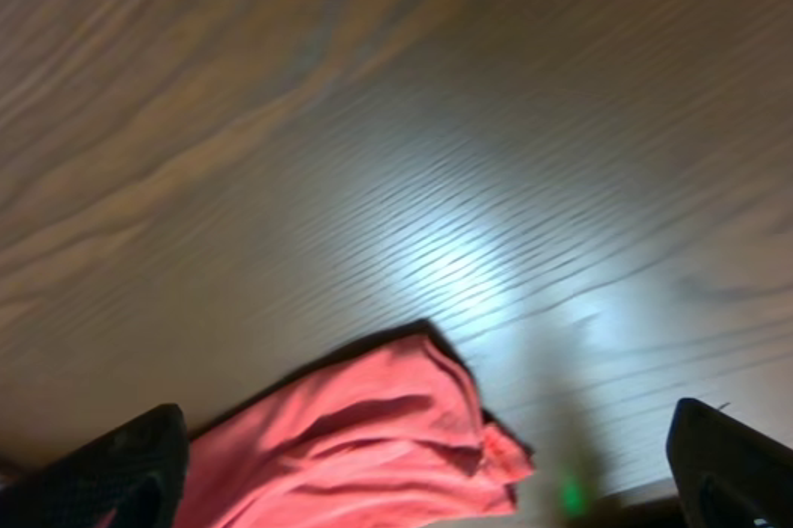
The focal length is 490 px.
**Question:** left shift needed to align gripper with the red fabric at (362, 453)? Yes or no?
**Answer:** yes

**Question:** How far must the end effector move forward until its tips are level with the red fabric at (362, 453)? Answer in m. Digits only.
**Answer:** 0.184

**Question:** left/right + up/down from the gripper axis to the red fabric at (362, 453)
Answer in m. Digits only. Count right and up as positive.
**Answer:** -0.044, -0.194

